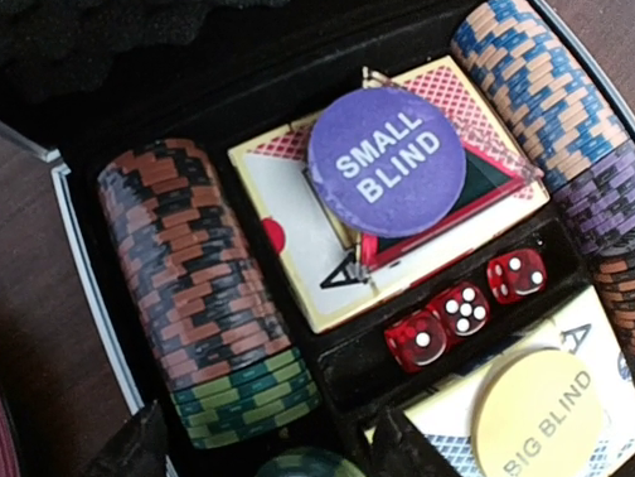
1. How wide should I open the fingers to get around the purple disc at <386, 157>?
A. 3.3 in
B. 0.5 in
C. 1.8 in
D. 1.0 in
C.
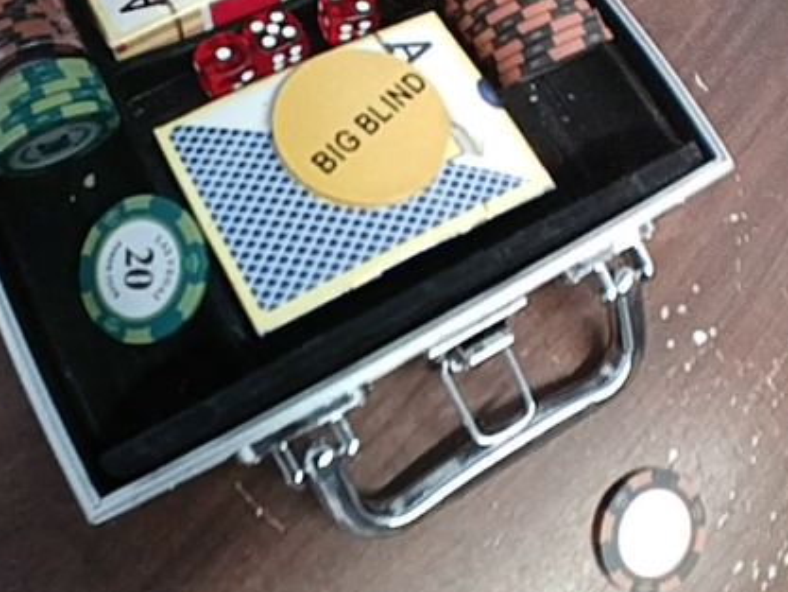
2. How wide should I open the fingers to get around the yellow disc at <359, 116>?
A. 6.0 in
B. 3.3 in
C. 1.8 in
C.
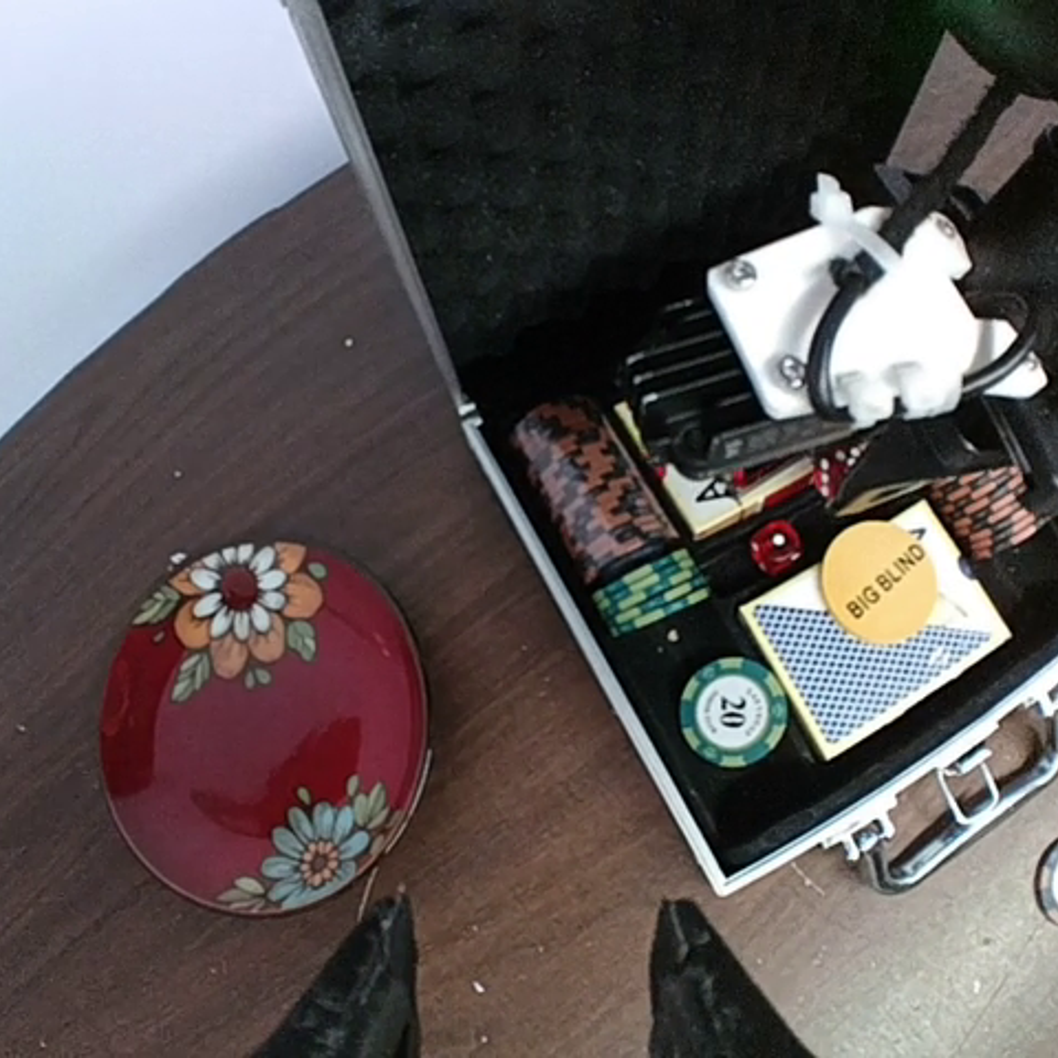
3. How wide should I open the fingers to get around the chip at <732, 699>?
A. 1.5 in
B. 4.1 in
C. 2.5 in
A.
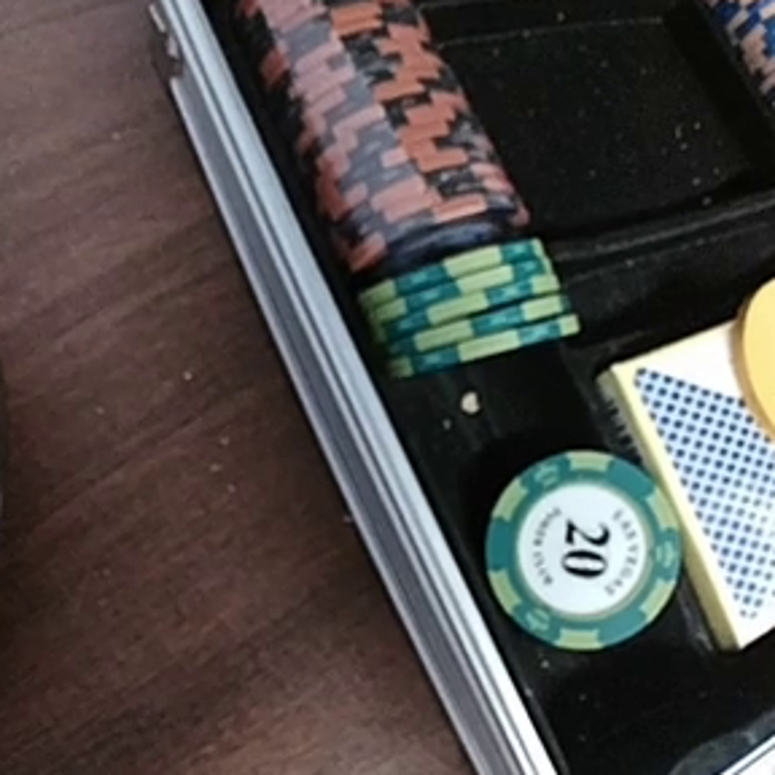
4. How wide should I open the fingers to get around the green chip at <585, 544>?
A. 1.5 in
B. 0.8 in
A.
